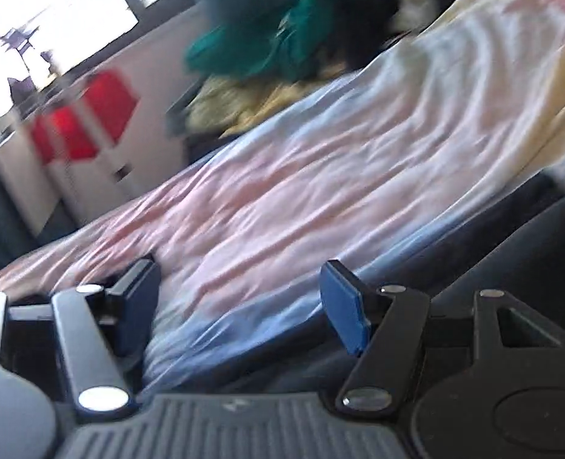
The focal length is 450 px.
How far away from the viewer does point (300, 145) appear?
0.641 m

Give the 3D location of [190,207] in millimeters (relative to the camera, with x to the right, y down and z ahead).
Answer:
(-134, -31, 648)

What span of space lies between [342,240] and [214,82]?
1217 millimetres

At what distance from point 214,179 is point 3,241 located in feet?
5.031

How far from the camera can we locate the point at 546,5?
581 mm

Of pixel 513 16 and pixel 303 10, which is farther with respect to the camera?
pixel 303 10

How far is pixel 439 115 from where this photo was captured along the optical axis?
1.743ft

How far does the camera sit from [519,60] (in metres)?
0.521

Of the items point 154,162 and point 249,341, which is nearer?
point 249,341

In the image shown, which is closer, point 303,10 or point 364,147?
point 364,147

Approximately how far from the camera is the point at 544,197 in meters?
0.348

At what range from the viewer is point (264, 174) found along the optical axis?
628mm

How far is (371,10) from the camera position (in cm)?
132.9

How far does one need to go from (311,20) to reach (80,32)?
3.612 ft

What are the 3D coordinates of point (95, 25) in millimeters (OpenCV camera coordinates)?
(-826, -898, 1734)

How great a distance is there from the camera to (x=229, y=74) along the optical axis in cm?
150.1

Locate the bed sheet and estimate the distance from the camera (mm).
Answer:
[351,175], 529 mm

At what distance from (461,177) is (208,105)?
1.208 metres
